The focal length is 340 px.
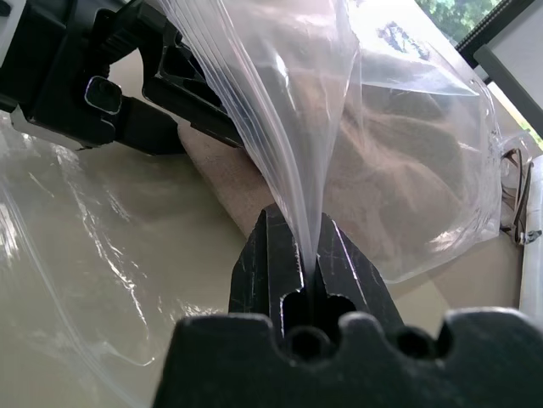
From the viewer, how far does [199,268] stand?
165mm

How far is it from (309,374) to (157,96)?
131 mm

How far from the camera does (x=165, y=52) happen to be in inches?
5.31

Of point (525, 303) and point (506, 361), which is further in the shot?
point (525, 303)

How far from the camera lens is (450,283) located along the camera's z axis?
0.245 metres

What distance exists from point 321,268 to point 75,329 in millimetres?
112

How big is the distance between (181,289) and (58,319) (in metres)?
0.050

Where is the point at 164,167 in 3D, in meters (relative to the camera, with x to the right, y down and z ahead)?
(-0.058, -0.019, 0.185)

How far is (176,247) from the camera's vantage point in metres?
0.164

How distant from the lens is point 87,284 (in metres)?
0.139

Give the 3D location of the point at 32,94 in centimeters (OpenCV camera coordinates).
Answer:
(-8.8, -4.0, 12.4)

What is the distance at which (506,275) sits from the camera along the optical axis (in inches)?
11.38

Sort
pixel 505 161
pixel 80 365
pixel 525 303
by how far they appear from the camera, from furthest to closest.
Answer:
1. pixel 505 161
2. pixel 525 303
3. pixel 80 365

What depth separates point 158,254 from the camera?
0.158 meters

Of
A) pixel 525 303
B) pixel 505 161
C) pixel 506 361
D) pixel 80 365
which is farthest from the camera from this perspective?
pixel 505 161

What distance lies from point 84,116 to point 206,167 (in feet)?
0.215

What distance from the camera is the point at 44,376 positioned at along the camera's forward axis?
0.393 feet

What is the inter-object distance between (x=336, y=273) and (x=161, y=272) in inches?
4.24

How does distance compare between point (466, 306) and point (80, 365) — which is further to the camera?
point (466, 306)

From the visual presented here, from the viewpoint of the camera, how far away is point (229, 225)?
18.4 cm

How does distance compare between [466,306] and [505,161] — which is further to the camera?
[505,161]

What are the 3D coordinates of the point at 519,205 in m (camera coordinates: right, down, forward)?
(0.264, 0.003, 0.347)

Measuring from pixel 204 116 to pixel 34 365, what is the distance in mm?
122
